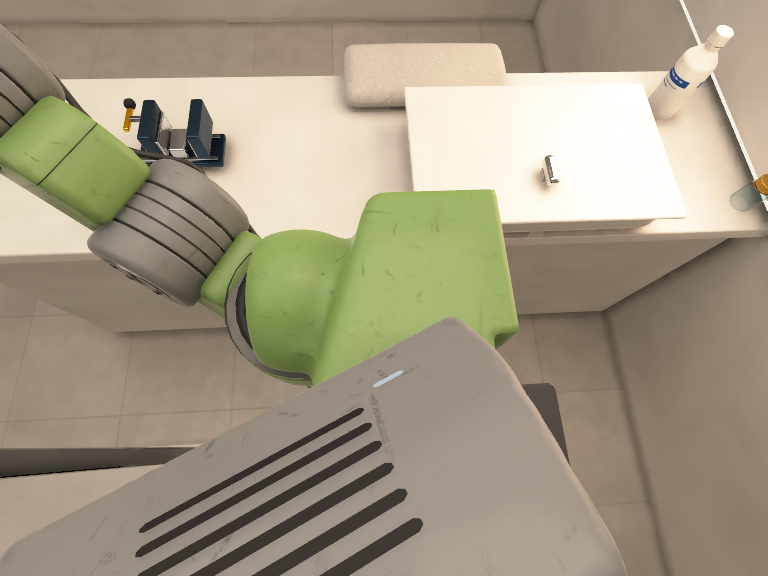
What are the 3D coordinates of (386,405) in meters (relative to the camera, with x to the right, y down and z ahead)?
(0.001, 0.039, 0.141)

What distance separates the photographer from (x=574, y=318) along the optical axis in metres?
1.990

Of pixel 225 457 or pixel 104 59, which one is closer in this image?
pixel 225 457

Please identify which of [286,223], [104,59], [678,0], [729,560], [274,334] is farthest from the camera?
[104,59]

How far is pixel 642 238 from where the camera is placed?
1.165m

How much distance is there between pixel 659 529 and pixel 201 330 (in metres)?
2.060

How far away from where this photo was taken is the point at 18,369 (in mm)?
1821

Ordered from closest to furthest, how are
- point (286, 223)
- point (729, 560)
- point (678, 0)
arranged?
1. point (286, 223)
2. point (729, 560)
3. point (678, 0)

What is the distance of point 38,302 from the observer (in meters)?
1.925

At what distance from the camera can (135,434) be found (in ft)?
5.735

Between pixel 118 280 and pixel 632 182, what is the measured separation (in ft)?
4.862

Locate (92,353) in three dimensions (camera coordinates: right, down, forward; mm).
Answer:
(-1266, 284, 1855)

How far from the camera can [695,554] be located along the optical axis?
4.925 feet

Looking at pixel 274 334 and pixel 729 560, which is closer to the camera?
pixel 274 334

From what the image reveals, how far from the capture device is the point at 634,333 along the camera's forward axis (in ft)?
5.873

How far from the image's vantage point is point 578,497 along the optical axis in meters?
0.109

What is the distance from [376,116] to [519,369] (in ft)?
4.097

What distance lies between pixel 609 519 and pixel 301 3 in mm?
3017

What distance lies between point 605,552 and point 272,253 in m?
0.280

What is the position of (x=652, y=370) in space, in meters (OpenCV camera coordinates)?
(1.061, 0.326, 1.687)

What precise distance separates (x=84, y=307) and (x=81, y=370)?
0.459 metres

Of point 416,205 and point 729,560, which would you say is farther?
point 729,560

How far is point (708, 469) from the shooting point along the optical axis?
4.688ft
